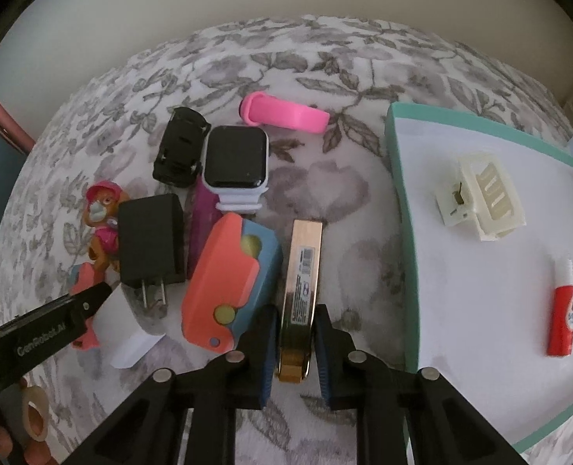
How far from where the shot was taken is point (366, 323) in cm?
11.8

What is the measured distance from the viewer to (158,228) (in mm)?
126

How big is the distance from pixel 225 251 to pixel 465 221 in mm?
147

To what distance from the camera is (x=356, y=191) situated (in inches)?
5.75

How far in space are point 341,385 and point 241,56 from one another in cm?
32.0

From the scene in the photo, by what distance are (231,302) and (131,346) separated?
0.245ft

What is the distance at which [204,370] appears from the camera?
68 mm

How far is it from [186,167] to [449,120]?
19.4 centimetres

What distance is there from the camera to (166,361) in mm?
125

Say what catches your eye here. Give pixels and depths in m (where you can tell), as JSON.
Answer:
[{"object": "white block", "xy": [127, 332], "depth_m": 0.110}, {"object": "red tube", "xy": [562, 321]}, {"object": "white smartwatch", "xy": [236, 161], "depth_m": 0.117}, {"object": "teal-rimmed white tray", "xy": [483, 298], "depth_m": 0.105}, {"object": "pink strap", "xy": [285, 114], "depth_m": 0.124}, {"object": "slim gold bar", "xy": [303, 270], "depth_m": 0.115}]

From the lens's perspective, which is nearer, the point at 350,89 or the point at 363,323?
the point at 363,323

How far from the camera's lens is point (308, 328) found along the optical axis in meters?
0.106

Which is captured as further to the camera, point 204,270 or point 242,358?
point 204,270

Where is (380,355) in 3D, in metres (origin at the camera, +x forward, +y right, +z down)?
(0.110, 0.051, 0.066)

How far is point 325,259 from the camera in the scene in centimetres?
13.4

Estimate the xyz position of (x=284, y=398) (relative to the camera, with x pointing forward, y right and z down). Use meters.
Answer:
(0.109, -0.002, 0.091)

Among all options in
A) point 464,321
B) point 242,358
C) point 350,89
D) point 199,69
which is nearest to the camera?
point 242,358

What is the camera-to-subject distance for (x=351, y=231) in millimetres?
138
